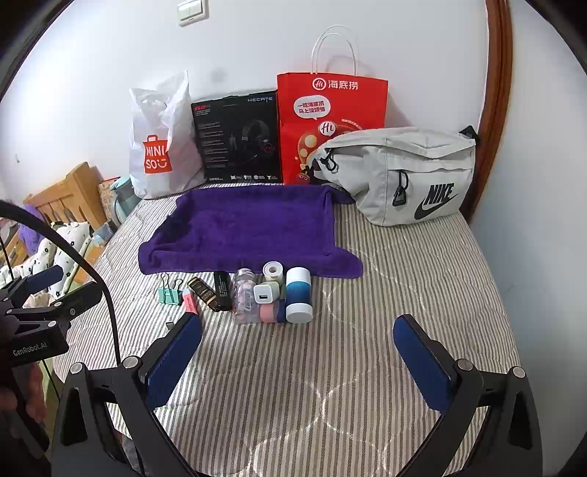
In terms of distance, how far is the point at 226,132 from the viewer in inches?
18.16

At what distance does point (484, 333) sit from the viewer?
0.839ft

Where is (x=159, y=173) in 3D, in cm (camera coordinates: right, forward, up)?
(-35.3, 47.0, 19.1)

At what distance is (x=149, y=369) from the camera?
0.060 metres

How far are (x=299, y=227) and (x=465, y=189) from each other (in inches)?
15.54

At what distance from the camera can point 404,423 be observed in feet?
0.628

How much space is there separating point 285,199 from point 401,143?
0.267 m

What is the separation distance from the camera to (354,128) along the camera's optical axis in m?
0.416

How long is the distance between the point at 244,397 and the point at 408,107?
0.688 metres

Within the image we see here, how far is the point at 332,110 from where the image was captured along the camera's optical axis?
391 mm

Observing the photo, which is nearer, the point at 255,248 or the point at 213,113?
the point at 255,248

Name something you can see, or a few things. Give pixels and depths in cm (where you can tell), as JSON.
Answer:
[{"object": "white charger plug", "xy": [264, 293], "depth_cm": 30.1}, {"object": "tape roll", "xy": [272, 270], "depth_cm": 33.9}, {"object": "black-and-gold tube", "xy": [204, 288], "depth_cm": 33.4}, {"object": "blue-and-white cylinder", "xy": [298, 293], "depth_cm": 30.0}, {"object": "clear pill bottle", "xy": [244, 295]}, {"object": "purple towel", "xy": [249, 228], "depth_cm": 43.3}]

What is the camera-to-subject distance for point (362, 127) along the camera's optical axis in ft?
1.356

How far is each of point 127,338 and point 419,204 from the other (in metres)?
0.577

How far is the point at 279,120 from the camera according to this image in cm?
43.6

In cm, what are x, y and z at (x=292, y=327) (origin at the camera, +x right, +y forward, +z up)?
(-0.8, 29.9, -10.7)

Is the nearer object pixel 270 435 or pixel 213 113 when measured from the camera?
pixel 270 435

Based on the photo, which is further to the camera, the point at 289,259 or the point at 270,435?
the point at 289,259
